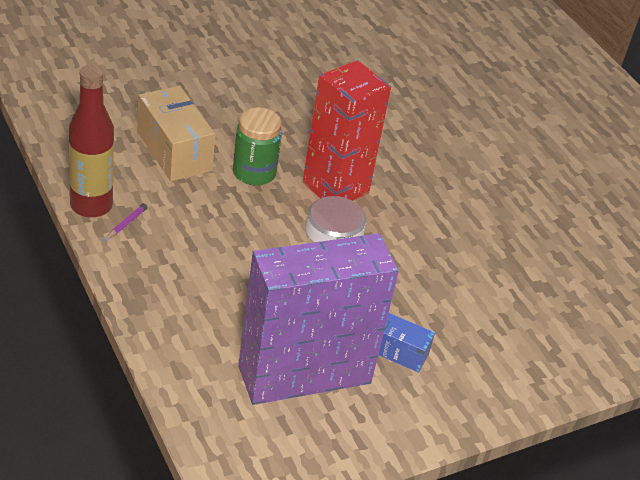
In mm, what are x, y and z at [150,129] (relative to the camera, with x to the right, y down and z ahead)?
(-252, -164, 1811)

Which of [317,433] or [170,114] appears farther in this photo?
[170,114]

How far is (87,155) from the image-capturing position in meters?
1.64

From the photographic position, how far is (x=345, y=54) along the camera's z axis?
208.7 centimetres

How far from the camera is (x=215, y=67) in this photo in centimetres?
201.3

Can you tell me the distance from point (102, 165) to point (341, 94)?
0.34 meters

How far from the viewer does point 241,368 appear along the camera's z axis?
5.056 feet

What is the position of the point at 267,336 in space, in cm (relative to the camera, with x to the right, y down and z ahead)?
(-6.1, 11.3, 142.9)

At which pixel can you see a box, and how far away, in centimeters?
(345, 131), 169.6 centimeters

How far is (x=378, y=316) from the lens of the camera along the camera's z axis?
1.47 meters

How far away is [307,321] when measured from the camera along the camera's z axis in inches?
56.42

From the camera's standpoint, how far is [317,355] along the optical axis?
58.47 inches

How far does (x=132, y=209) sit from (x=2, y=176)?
3.324ft

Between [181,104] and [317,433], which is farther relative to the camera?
[181,104]

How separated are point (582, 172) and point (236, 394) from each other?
0.73 meters

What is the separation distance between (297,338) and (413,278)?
1.030 feet

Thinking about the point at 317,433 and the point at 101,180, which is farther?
the point at 101,180

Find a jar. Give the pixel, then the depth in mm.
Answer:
[257, 146], 1753 mm

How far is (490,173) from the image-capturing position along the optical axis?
190.4 centimetres
